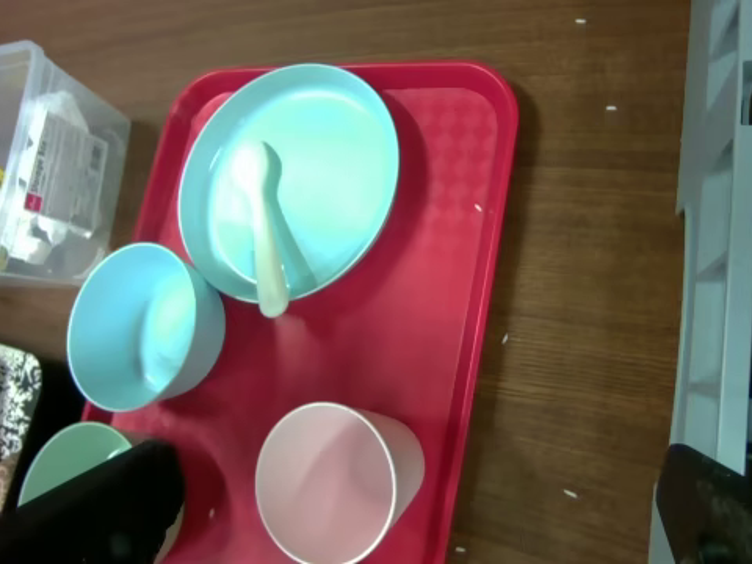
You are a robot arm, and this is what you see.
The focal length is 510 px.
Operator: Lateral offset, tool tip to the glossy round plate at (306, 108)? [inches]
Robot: Left 3.4 inches.
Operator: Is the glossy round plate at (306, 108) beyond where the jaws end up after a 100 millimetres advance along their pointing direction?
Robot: Yes.
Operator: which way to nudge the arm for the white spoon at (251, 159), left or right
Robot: Left.
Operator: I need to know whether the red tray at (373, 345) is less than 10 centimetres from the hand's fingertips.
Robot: No.
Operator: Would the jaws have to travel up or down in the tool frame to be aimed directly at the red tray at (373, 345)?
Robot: Down.
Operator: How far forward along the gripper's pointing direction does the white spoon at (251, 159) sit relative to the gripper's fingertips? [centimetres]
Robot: About 33.1 centimetres.
